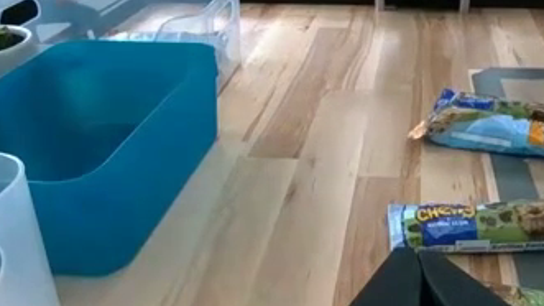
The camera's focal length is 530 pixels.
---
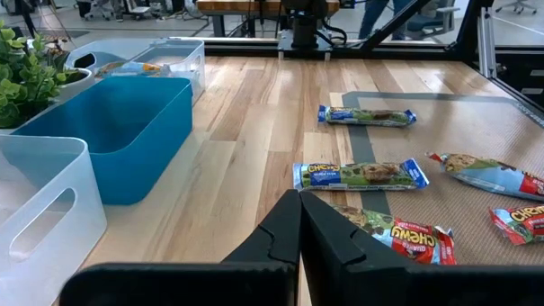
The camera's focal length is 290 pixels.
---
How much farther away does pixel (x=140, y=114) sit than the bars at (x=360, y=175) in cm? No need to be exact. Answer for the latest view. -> Around 13 cm deeper.
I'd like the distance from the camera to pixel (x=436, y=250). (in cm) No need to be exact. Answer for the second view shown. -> I'd say 22 cm.
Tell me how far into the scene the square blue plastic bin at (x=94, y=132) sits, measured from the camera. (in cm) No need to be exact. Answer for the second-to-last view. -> Roughly 46 cm.
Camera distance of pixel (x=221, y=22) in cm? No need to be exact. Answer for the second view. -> The depth is 175 cm.
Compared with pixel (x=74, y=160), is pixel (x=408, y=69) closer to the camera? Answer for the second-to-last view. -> no
